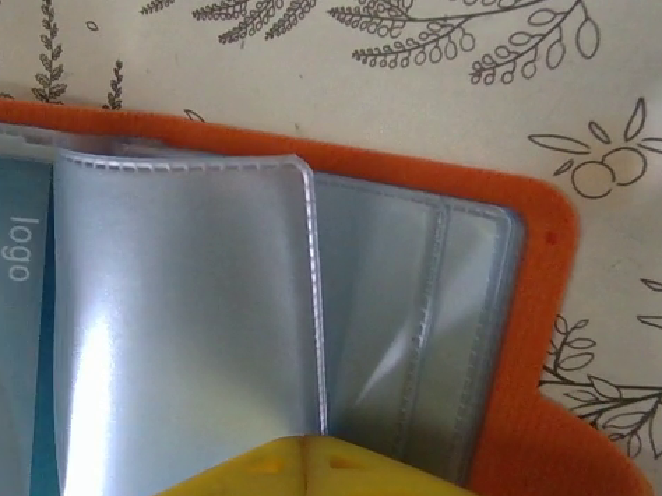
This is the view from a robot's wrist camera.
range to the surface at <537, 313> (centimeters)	7.9
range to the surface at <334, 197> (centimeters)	8.6
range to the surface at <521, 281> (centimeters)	7.9
